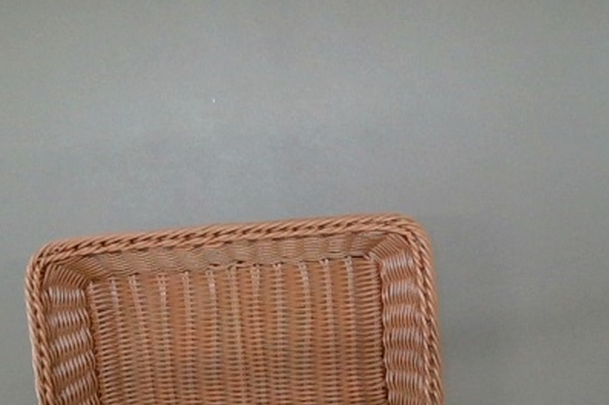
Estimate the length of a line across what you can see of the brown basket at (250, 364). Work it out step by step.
True span ≈ 33.7 cm
Opposite edges: (37, 379), (438, 352)
Span in pixels = sqrt((438 - 37)^2 + (379 - 352)^2) = 402 px
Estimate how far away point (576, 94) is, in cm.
54.5
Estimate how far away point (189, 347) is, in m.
0.558
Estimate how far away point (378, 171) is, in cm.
55.1
